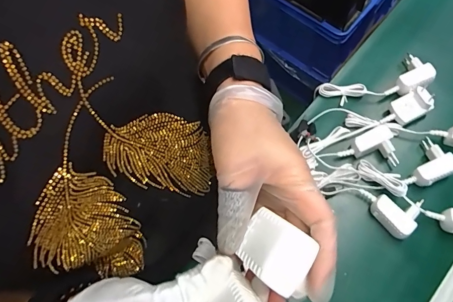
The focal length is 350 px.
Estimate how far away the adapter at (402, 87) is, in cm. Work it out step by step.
Edges: (325, 97), (429, 62)
Real size: about 17.7 cm
Apparent size = sqrt((429 - 325)^2 + (97 - 62)^2) = 110 px
Distance = focal length * real size / apparent size = 350 * 17.7 / 110 = 56.3 cm
